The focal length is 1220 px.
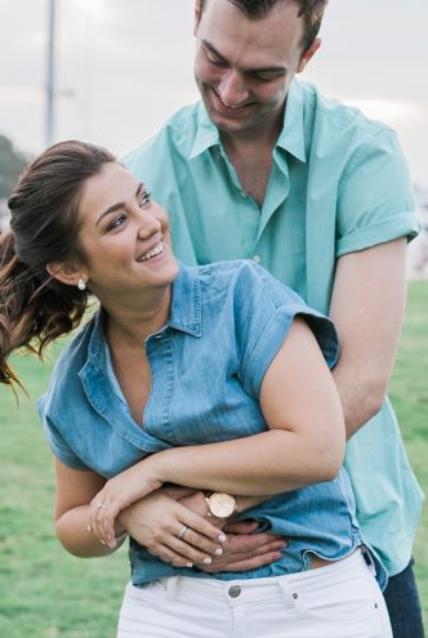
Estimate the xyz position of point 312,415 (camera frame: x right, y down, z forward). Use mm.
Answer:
(182, 178, 2265)

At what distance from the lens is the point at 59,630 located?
585 centimetres

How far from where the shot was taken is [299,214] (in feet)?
8.88

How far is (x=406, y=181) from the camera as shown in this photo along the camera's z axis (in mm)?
2684

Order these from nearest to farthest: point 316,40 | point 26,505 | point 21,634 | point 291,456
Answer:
point 291,456 → point 316,40 → point 21,634 → point 26,505

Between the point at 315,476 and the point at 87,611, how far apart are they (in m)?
4.02

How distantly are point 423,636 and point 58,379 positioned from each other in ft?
3.76

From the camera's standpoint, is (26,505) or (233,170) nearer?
(233,170)

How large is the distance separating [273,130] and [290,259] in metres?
0.30

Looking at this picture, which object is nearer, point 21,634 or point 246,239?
point 246,239

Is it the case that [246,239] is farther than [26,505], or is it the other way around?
[26,505]

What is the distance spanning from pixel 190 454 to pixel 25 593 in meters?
4.30

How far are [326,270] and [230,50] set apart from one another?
0.51m

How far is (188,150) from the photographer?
279 centimetres

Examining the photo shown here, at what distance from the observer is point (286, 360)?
7.52 feet

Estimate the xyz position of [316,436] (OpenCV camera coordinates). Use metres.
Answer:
(0.19, 0.21, 2.25)

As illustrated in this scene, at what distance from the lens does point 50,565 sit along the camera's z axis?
6.83m

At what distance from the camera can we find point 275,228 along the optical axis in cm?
271

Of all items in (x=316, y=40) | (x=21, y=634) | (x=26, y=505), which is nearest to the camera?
(x=316, y=40)

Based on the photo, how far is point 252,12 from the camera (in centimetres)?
248

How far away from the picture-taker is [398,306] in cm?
256

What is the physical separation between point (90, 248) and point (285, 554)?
703mm

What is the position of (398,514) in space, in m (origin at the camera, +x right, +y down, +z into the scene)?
(0.42, 0.44, 2.76)
